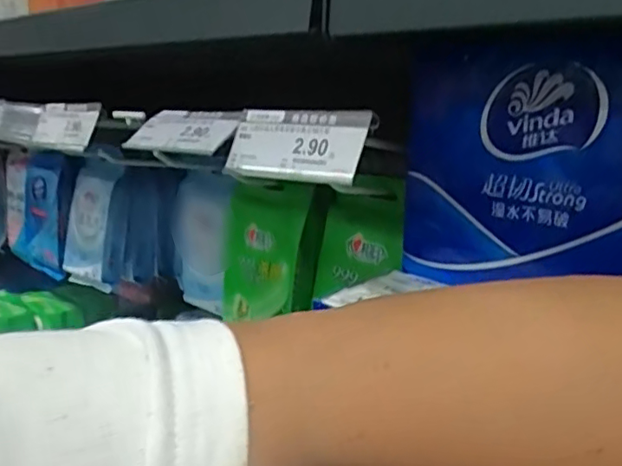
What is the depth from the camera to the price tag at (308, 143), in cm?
34.8
